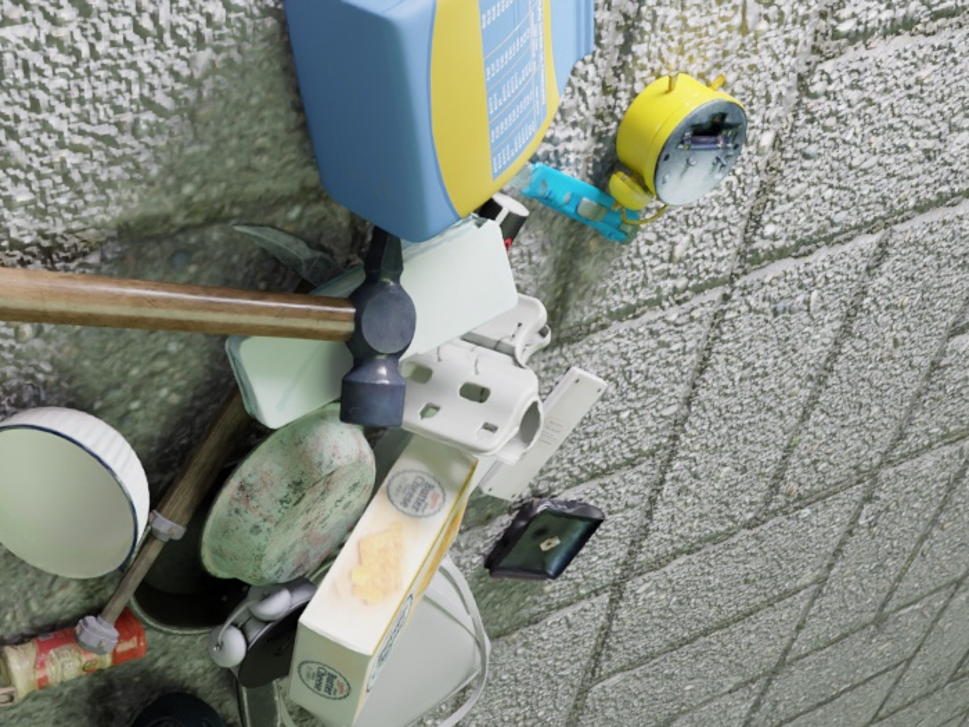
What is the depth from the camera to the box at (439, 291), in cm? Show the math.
Opposite edges: (240, 390), (506, 250)
Physical span across the view ≈ 19.6 cm
Span in the image = √((506 - 240)² + (390 - 250)²) = 301 px
Focal length ≈ 1270 px
Depth = focal length × physical span / span in the image = 1270 × 19.6 / 301 = 82.7 cm
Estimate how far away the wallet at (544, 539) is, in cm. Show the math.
Opposite edges: (484, 566), (603, 512)
Physical span across the view ≈ 12.5 cm
Span in the image = √((603 - 484)² + (566 - 512)²) = 131 px
Depth = focal length × physical span / span in the image = 1270 × 12.5 / 131 = 121.2 cm
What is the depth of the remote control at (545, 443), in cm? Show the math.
Opposite edges: (592, 374), (494, 497)
Physical span across the view ≈ 13.8 cm
Span in the image = √((592 - 494)² + (497 - 374)²) = 157 px
Depth = focal length × physical span / span in the image = 1270 × 13.8 / 157 = 111.6 cm
